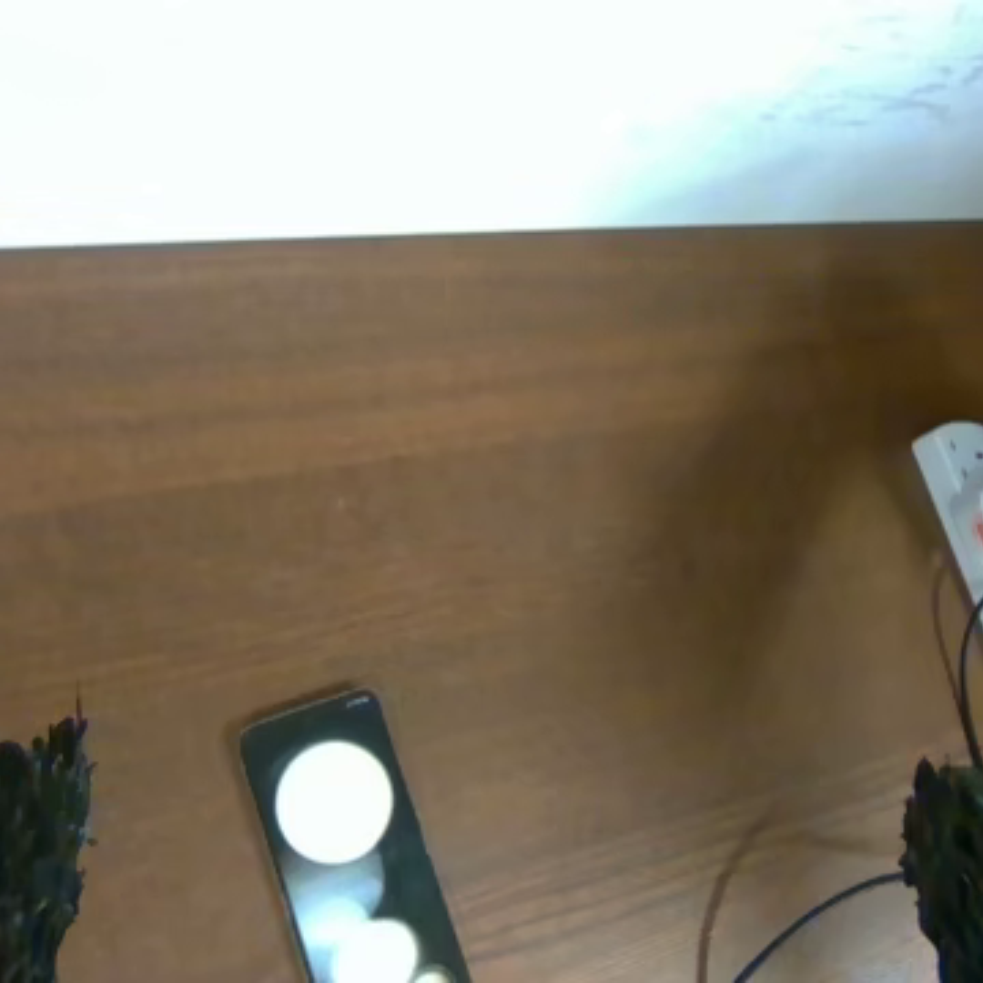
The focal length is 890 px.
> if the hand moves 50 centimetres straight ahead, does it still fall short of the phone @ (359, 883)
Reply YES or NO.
NO.
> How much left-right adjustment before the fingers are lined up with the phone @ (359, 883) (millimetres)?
Left: 75 millimetres.
